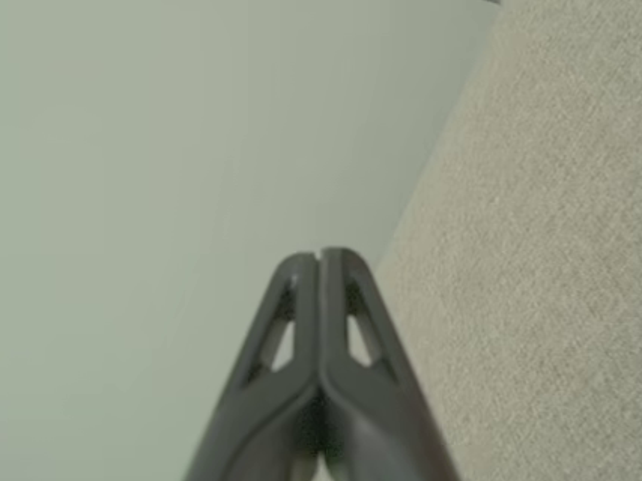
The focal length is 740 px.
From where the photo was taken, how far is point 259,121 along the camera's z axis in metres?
0.750

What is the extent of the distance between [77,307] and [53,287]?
0.122 ft

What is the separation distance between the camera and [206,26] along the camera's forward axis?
2.264 ft

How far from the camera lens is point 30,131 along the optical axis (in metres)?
0.731

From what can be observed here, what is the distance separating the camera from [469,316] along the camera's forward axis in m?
0.330

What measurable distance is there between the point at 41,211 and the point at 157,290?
0.161 metres

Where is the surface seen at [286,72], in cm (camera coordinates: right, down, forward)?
(-3.3, -16.5, 72.3)

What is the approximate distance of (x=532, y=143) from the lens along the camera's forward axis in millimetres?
310

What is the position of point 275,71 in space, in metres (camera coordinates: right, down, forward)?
(-0.044, -0.166, 0.722)

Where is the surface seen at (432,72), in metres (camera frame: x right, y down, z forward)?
(0.112, -0.167, 0.735)

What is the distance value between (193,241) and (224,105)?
169 mm

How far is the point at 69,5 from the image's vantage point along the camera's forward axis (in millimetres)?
666

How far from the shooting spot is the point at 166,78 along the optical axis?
716mm

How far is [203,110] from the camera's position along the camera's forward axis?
738 millimetres

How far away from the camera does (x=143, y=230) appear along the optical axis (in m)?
0.811
